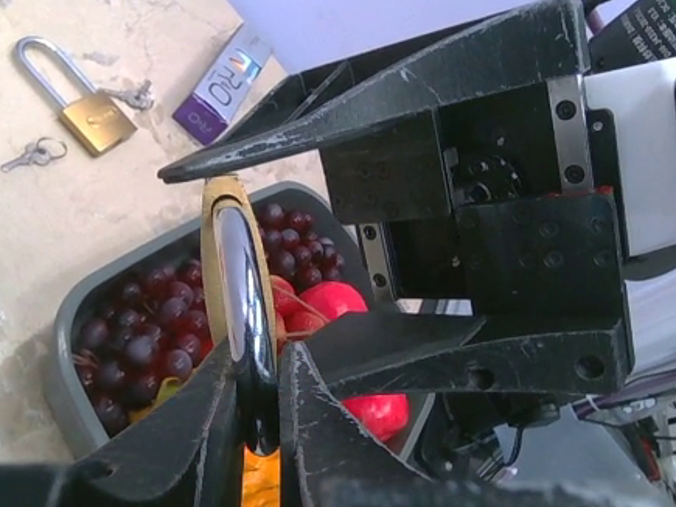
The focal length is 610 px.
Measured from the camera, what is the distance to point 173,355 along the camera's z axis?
36.9cm

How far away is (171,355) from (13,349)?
10.3 cm

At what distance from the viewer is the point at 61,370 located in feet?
1.06

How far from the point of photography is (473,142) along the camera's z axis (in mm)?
205

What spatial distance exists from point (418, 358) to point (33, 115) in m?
0.41

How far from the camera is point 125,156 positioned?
0.52 metres

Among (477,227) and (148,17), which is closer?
(477,227)

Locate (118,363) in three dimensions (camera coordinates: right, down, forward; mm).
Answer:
(-135, 67, 364)

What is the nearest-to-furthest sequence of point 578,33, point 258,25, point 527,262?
point 578,33 < point 527,262 < point 258,25

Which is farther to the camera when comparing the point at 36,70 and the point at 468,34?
the point at 36,70

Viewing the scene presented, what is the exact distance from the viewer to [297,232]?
1.872ft

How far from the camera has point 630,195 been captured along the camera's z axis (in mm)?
194

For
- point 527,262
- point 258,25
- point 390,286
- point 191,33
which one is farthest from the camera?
point 258,25

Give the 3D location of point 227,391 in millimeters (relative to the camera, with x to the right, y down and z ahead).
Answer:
(-20, 24, 107)

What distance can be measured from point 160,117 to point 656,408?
0.84m

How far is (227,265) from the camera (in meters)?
0.11

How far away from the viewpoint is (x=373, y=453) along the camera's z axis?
80mm

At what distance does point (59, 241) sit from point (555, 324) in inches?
14.28

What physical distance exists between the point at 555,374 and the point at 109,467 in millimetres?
149

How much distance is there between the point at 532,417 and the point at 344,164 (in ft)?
1.57

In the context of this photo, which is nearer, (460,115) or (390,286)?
(460,115)

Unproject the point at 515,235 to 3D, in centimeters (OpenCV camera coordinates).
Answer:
(5.7, -0.6, 20.0)

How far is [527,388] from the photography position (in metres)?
0.19
